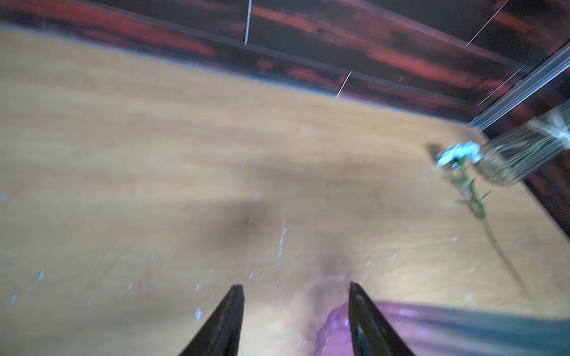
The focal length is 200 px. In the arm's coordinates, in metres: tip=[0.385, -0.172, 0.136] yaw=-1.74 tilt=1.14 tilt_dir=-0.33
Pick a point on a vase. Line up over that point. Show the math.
Vase: pixel (333, 333)
Going straight down, the gripper lands at: (250, 316)
Offset right in the image ≈ 0.085 m
Offset up in the image ≈ -0.012 m
Image right, in the arm's axes = (cos(yaw), sin(yaw)) = (cos(-1.74), sin(-1.74)) = (-0.168, -0.986)
Image up, in the arm's axes = (-sin(yaw), cos(yaw)) = (0.986, -0.168)
Move = offset right × image right + offset up × image up = 0.085 × (-0.168, -0.986) + (-0.012) × (0.986, -0.168) = (-0.026, -0.082) m
Goal = tip + move = (0.385, -0.172) + (-0.026, -0.082) = (0.359, -0.254) m
Distance to move = √((-0.026)² + (-0.082)²) = 0.086 m
Already lined up (within 0.02 m)? 0.086 ≥ 0.02, so no
